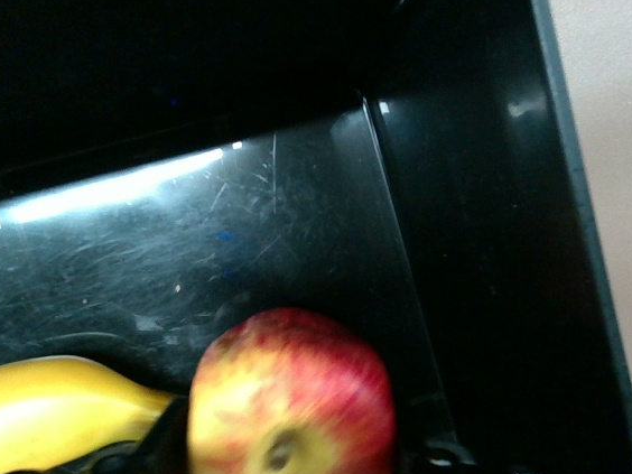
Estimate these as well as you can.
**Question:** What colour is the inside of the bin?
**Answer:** Black

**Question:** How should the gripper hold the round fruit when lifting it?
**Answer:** Gently, to avoid bruising it

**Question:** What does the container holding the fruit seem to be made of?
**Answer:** Smooth, shiny plastic

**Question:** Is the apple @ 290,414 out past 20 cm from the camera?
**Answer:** no

